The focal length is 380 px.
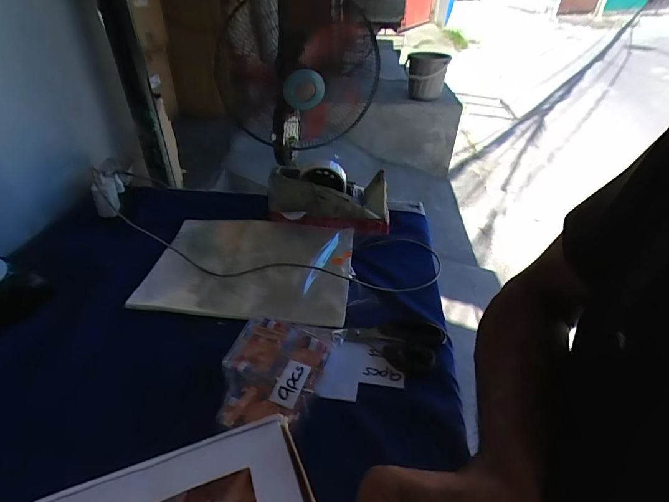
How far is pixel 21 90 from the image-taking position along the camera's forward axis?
0.618 meters

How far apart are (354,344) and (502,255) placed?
1.899m

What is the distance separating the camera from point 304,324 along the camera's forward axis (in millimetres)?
516

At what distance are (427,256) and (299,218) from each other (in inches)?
8.79

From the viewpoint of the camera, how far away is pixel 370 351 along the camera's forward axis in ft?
1.597

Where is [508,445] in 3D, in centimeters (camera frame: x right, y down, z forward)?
(11.5, 12.8, 25.2)

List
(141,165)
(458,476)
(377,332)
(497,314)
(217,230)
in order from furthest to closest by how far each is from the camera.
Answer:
(141,165) → (217,230) → (377,332) → (497,314) → (458,476)

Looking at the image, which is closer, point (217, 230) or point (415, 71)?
point (217, 230)

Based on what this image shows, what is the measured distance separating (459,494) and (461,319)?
1.589 meters

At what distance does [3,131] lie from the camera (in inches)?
23.02

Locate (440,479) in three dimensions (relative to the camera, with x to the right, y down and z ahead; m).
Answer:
(0.063, 0.135, 0.226)

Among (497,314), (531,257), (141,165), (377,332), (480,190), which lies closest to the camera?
(497,314)

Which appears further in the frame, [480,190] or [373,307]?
[480,190]

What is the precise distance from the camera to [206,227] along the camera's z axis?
64.4cm

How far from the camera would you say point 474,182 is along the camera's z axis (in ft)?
8.874

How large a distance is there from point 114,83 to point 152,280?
405mm

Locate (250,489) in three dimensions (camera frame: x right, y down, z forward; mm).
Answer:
(-56, 157, 252)

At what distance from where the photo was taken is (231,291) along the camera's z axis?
0.552m

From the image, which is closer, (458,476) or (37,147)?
(458,476)

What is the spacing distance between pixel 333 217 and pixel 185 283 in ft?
0.836

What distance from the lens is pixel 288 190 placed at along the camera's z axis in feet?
2.100

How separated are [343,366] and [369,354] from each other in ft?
0.124

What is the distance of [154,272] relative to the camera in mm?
552
